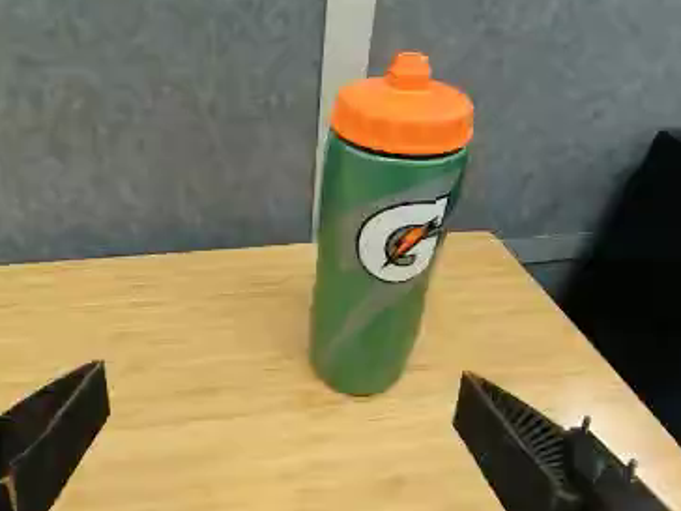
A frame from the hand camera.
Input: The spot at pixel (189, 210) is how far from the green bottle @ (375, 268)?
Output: 258 millimeters
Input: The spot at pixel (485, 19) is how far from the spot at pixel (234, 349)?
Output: 353 millimeters
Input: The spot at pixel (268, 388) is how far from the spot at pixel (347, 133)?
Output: 190 millimeters
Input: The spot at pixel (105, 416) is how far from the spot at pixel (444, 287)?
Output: 328 millimeters
